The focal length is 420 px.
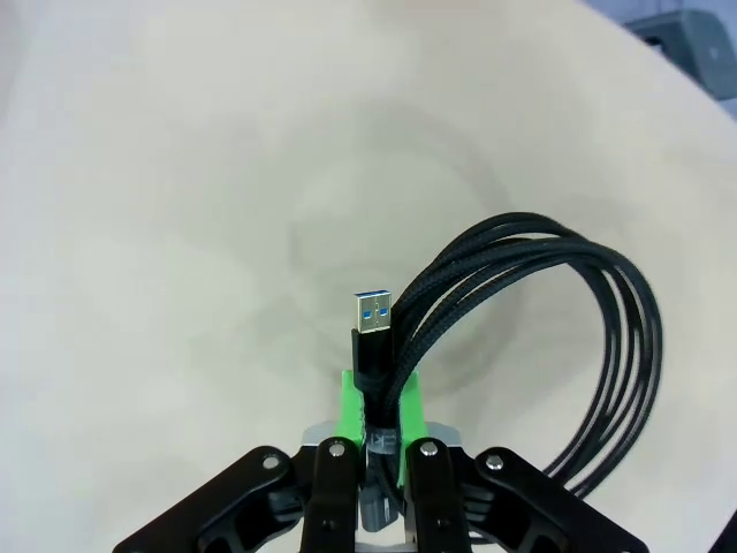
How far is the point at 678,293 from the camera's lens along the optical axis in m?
0.246

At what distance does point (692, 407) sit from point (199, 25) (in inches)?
18.00

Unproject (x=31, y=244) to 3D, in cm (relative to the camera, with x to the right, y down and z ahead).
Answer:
(-20.0, -2.3, 18.8)

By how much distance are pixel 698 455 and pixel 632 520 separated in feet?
0.305

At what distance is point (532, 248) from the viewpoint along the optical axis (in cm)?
13.5

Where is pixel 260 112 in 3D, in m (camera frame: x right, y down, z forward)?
(-0.054, -0.086, 0.192)

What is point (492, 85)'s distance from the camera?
0.661 feet

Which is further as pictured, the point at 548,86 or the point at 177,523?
the point at 548,86

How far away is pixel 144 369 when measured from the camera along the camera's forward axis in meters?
0.212

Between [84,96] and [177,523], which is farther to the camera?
[84,96]

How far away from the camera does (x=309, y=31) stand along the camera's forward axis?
185 millimetres

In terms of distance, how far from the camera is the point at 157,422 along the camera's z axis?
0.720ft

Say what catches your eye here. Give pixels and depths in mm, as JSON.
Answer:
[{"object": "blue-tongued USB plug", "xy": [371, 317], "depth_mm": 133}]

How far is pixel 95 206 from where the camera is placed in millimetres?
190

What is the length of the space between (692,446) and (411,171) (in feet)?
1.204

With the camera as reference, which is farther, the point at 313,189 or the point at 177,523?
the point at 313,189

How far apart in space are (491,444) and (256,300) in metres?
0.172

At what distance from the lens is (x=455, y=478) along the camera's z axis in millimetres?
95
